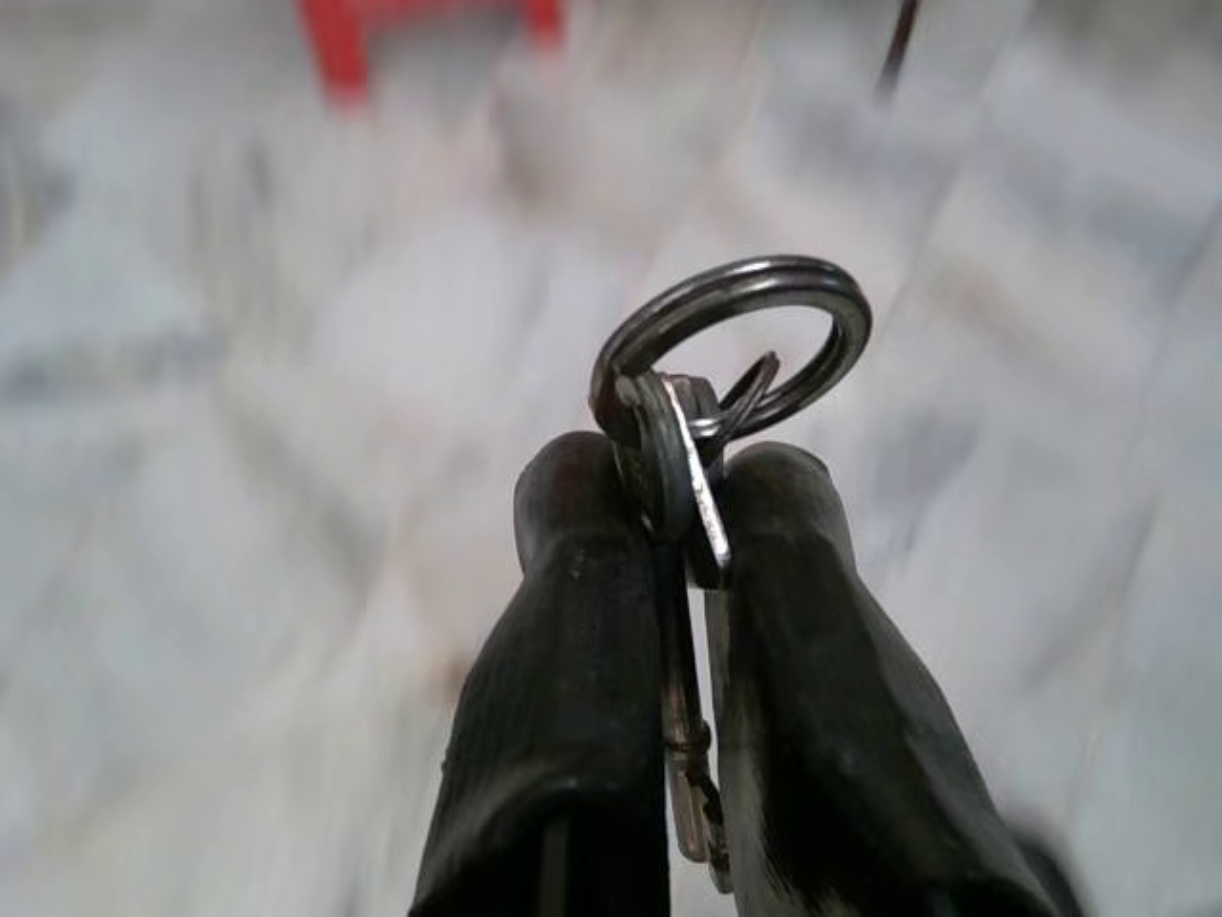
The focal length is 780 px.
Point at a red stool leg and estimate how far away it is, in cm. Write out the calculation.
Pixel: (333, 42)
Edges: (316, 53), (364, 39)
Size in pixels = sqrt((364 - 316)^2 + (53 - 39)^2) = 50 px
Actual size ≈ 6.1 cm
Distance = focal length * actual size / size in pixels = 780 * 6.1 / 50 = 95.2 cm
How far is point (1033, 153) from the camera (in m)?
0.95
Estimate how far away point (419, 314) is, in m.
0.89
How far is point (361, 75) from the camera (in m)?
1.00
